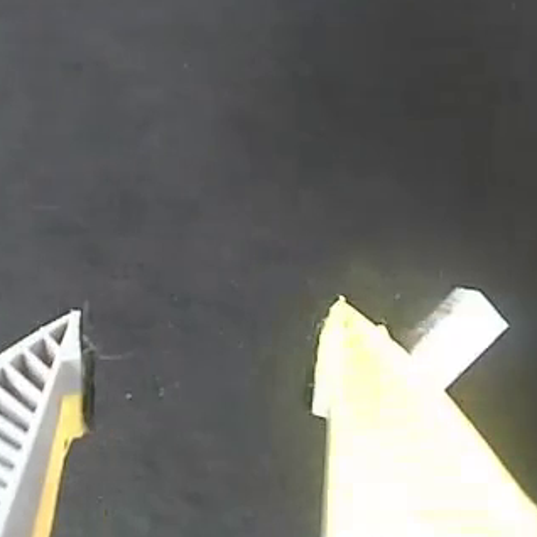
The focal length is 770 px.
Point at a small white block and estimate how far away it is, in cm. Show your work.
Position in the image: (456, 333)
Edges: (430, 312), (477, 358)
Apparent span = sqrt((477 - 430)**2 + (358 - 312)**2) = 66 px
True span ~ 2.1 cm
Distance from the camera = focal length * true span / apparent span = 770 * 2.1 / 66 = 24.5 cm
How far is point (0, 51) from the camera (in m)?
0.28
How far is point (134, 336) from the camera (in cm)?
26.5
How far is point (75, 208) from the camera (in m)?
0.27
